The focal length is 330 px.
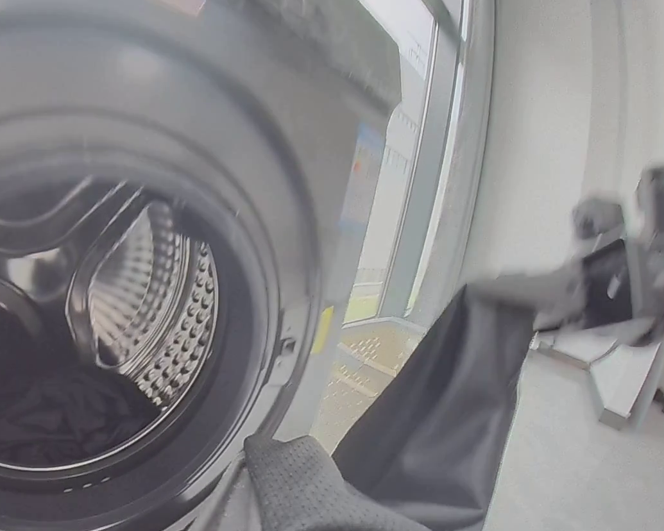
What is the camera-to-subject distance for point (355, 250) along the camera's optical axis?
389 mm

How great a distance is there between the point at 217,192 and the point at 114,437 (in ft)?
0.96

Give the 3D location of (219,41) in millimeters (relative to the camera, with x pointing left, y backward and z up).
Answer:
(65, -182, 145)

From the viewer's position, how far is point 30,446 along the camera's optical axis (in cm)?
22.3

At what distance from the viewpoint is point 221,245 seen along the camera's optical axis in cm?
25.0

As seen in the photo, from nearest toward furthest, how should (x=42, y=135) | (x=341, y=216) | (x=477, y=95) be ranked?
1. (x=42, y=135)
2. (x=341, y=216)
3. (x=477, y=95)

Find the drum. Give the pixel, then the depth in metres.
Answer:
(58, 335), 0.358 metres

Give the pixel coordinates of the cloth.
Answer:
[429,412]

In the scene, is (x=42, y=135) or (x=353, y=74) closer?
(x=42, y=135)

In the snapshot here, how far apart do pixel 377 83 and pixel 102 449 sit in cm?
48.4

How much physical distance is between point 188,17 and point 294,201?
0.17 meters

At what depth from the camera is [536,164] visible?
2.10 meters

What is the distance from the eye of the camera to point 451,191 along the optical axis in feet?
6.86

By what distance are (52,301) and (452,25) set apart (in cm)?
253.3

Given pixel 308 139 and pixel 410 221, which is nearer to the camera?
pixel 308 139

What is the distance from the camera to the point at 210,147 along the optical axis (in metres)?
0.21

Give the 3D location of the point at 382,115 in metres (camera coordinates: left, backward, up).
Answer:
(-0.059, -0.358, 0.165)

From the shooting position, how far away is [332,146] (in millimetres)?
304

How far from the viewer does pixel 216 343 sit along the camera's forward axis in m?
0.33
